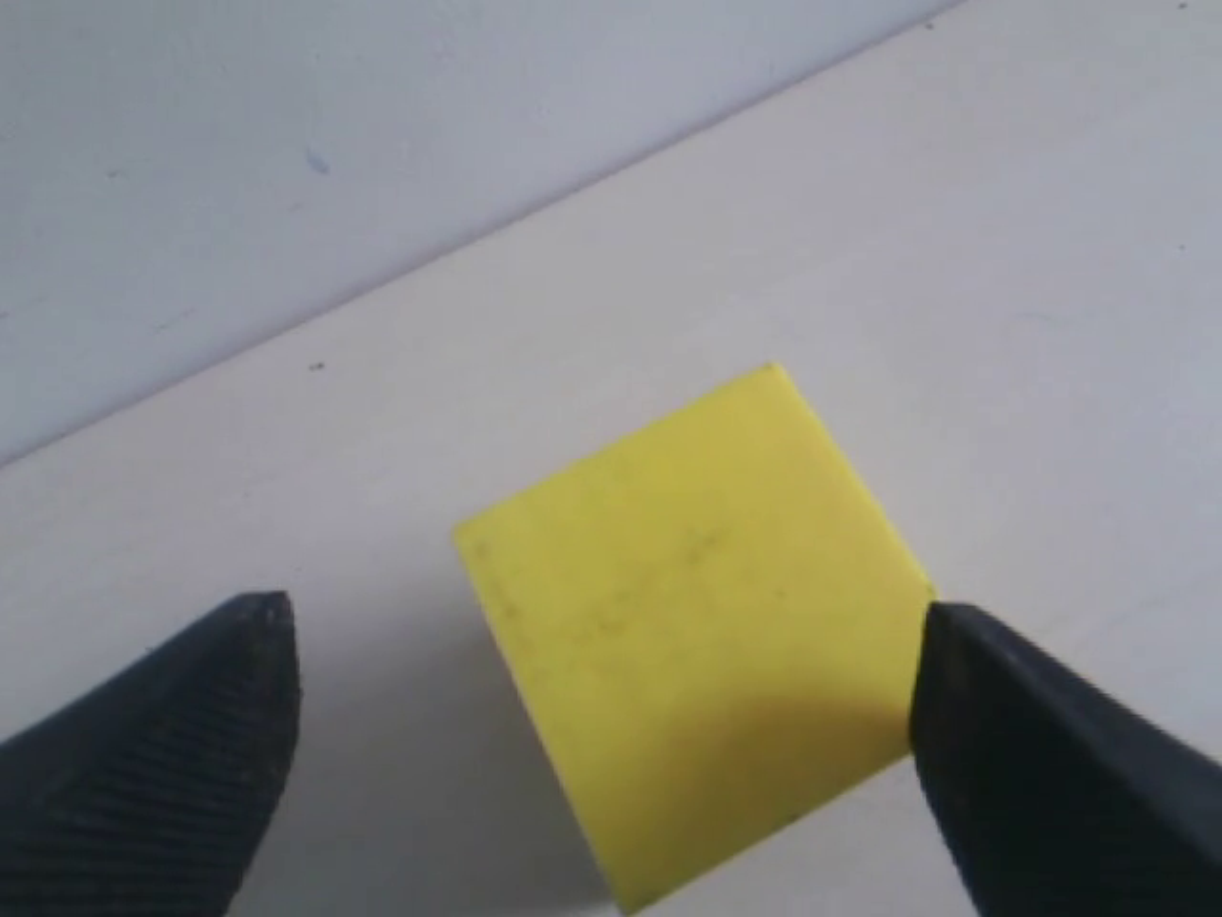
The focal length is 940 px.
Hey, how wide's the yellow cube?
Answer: About 58 millimeters.
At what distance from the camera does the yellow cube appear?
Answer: About 135 millimeters.
